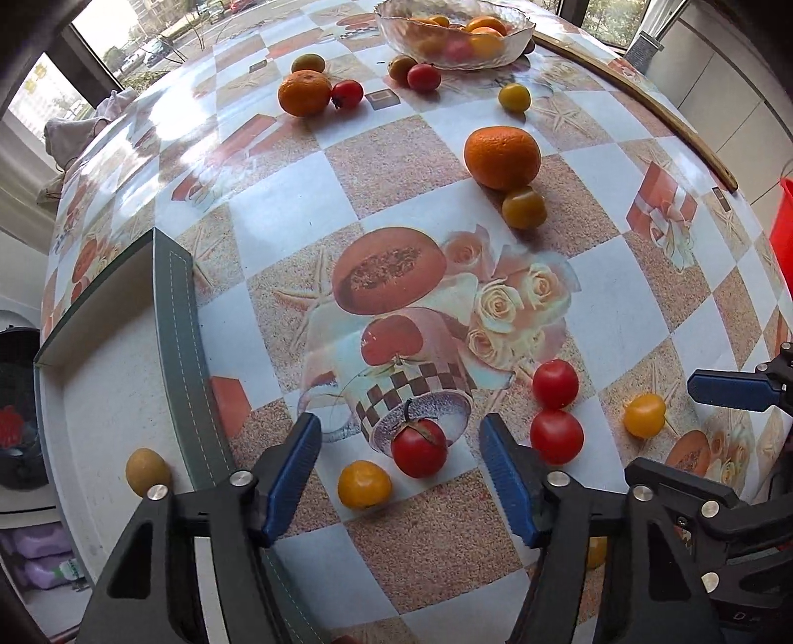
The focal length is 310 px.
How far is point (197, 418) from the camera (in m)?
0.11
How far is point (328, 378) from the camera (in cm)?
13.0
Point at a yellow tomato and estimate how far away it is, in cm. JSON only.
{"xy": [364, 485], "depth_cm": 10.6}
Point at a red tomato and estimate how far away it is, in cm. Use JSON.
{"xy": [419, 448], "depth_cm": 10.6}
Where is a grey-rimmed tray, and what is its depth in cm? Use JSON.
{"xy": [176, 317], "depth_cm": 11.9}
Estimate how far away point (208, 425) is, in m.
0.12
